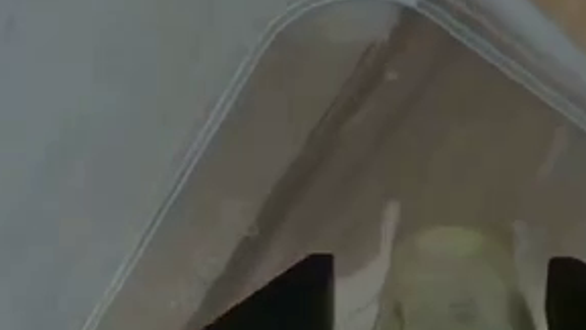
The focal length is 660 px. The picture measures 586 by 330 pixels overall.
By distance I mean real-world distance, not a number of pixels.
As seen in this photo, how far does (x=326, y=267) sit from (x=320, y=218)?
2.1 centimetres

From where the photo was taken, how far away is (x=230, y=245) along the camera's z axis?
12.7 cm

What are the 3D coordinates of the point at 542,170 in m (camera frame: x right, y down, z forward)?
(0.043, 0.001, 0.109)

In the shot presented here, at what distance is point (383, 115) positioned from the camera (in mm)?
112

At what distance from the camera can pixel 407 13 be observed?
0.11 m

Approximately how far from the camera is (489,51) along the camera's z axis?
0.10 m

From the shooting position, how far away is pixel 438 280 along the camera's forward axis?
0.10 m

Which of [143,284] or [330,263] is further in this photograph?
[143,284]

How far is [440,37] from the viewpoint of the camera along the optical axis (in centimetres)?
10.6

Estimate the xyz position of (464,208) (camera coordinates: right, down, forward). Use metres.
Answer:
(0.031, 0.008, 0.114)

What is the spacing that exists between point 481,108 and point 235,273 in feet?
0.18

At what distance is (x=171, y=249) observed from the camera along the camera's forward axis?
0.425ft

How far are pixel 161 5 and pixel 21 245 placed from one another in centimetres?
5.7

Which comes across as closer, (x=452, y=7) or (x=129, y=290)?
(x=452, y=7)

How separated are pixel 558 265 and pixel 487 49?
36 mm

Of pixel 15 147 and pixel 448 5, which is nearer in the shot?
pixel 448 5

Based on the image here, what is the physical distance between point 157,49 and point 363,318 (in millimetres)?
61

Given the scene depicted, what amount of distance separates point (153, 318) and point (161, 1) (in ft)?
0.20

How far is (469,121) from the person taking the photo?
10.9cm

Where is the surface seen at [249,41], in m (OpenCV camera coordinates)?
(-0.007, -0.021, 0.113)

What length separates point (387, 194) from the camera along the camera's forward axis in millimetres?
117
